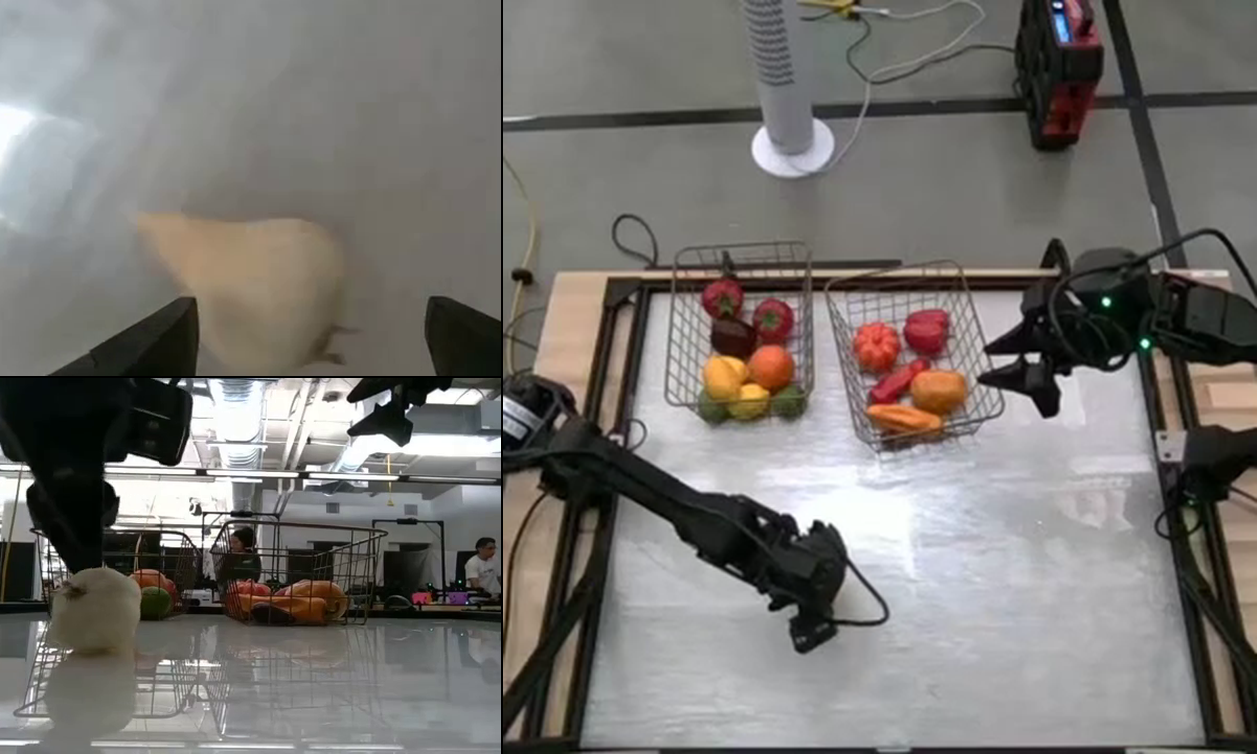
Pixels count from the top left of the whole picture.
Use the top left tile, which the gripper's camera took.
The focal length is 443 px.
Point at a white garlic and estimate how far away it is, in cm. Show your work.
Location: (262, 306)
Endpoints: (243, 221), (243, 374)
Span in the image = 374 - 221 = 153 px
True span ≈ 4.9 cm
Distance from the camera = focal length · true span / span in the image = 443 · 4.9 / 153 = 14.2 cm
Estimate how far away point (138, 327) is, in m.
0.088
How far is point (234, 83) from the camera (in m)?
0.147
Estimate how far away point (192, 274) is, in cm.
14.0
